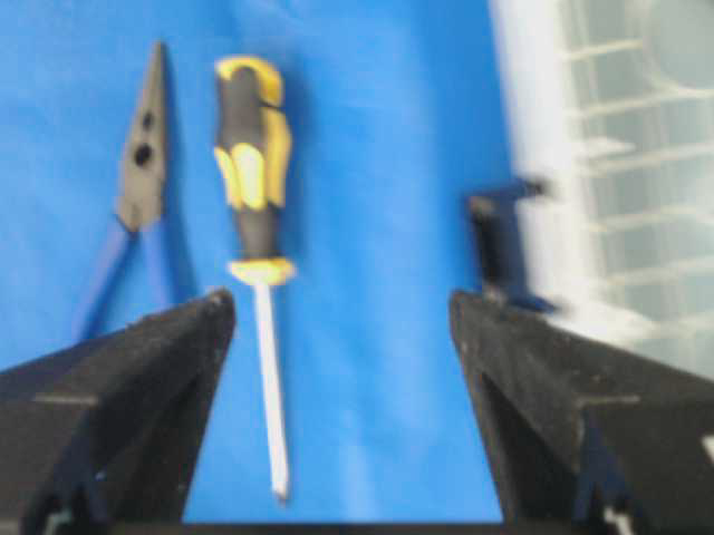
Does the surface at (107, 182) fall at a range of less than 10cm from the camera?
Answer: No.
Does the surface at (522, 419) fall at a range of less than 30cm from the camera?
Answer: Yes.
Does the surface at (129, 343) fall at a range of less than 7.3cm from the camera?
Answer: No.
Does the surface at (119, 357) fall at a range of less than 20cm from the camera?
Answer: Yes.
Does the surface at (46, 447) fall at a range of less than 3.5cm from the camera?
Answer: No.
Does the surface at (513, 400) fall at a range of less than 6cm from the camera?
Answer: No.
